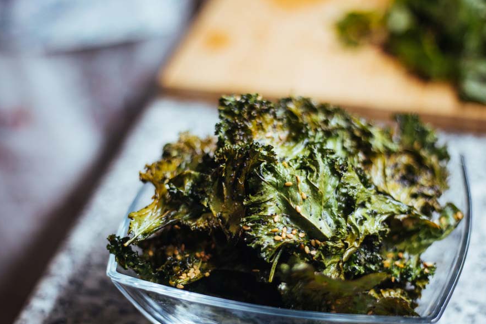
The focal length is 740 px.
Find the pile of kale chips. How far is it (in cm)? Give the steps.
Pixel: (293, 208)
Edge pixels: (130, 214), (454, 205)
Span in the image = √((454 - 130)² + (214 - 205)²) = 324 px
Actual span ≈ 15.9 cm
Distance from the camera = focal length × actual span / span in the image = 740 × 15.9 / 324 = 36.3 cm
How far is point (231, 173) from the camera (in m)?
0.353
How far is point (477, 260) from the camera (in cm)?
45.4
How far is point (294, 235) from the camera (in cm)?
33.9
